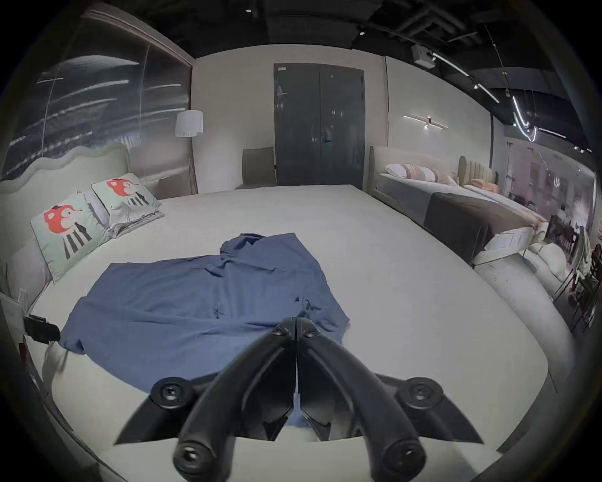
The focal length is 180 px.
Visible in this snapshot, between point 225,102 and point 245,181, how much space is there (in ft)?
5.101

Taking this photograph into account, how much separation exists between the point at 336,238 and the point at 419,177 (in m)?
2.570

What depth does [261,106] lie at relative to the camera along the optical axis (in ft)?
7.011

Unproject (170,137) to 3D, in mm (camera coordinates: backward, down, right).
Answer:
(-1677, -1391, -1735)

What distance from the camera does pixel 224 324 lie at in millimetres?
240

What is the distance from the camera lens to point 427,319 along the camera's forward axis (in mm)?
238

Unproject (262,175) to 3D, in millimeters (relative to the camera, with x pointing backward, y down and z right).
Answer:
(-1896, -754, -431)

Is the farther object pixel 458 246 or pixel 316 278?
pixel 458 246

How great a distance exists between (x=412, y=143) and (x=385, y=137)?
56.5cm

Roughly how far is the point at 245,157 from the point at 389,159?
7.108ft

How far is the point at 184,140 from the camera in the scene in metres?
2.016

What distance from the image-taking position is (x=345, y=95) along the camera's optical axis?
2.130m

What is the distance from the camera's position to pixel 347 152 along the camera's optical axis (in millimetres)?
2591

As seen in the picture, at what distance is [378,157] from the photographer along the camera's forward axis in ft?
8.019

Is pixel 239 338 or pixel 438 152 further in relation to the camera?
pixel 438 152

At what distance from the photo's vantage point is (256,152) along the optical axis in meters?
1.853

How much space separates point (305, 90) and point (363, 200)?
7.933ft

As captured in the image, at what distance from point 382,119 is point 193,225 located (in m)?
3.162

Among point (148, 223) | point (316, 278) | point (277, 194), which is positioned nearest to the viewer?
point (316, 278)

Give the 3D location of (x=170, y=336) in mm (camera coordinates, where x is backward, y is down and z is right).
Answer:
(-205, 149, -205)

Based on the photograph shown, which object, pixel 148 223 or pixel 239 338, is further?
pixel 148 223

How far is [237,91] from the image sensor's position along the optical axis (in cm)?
196.7

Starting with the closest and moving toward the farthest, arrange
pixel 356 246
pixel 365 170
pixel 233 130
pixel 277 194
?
pixel 356 246
pixel 277 194
pixel 233 130
pixel 365 170
